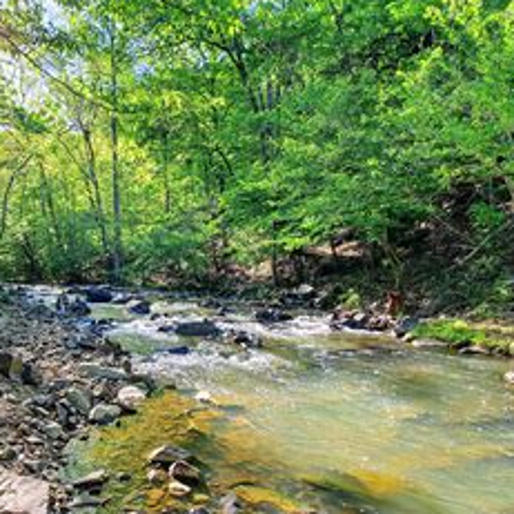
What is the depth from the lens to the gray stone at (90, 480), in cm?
397.7
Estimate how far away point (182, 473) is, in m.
4.125
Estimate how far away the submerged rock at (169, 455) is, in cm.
440.2
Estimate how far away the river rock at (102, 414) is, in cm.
554.7
